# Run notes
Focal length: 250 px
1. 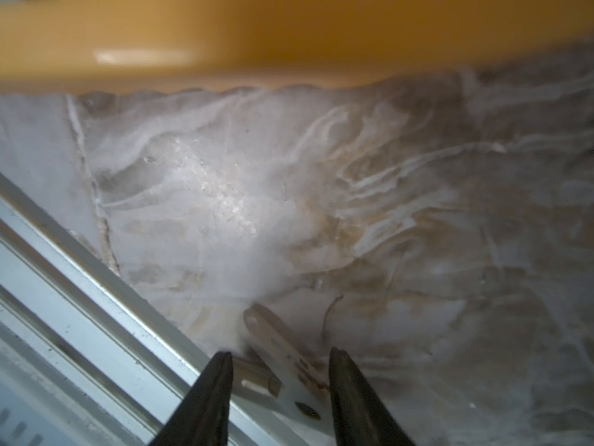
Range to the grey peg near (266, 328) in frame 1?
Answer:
Around 9.9 cm
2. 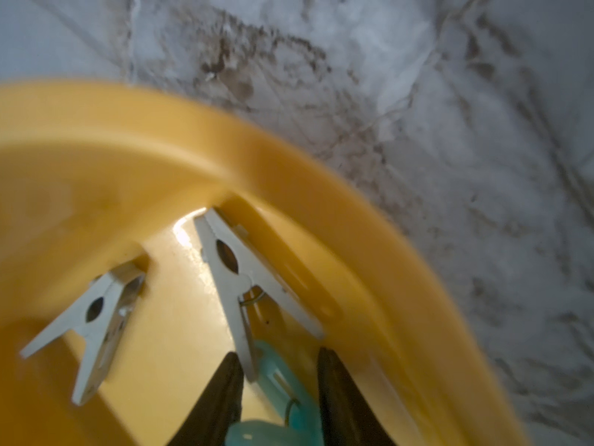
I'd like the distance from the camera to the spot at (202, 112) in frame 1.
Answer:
Around 8.4 cm
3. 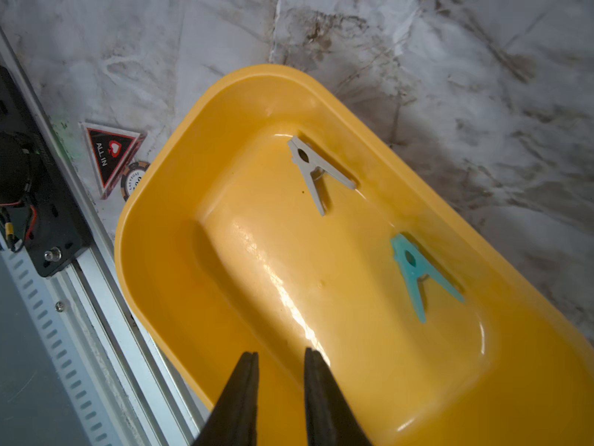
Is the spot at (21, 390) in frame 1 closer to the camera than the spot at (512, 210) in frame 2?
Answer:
No
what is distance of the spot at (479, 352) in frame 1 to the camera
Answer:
Around 9.7 cm
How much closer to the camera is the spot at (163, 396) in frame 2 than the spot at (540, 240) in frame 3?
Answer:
6.4 cm
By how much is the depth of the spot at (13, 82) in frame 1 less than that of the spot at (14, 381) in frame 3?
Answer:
17.5 cm
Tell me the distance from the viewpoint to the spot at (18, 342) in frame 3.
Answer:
Around 25.4 cm
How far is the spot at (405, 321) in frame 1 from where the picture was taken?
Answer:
Around 9.7 cm
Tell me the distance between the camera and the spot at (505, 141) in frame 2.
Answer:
Around 8.5 cm
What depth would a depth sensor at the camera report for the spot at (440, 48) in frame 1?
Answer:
Around 7.3 cm
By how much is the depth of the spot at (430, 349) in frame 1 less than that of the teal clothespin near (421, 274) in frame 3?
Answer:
7.7 cm
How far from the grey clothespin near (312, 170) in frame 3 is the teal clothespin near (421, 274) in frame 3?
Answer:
Around 10.0 cm
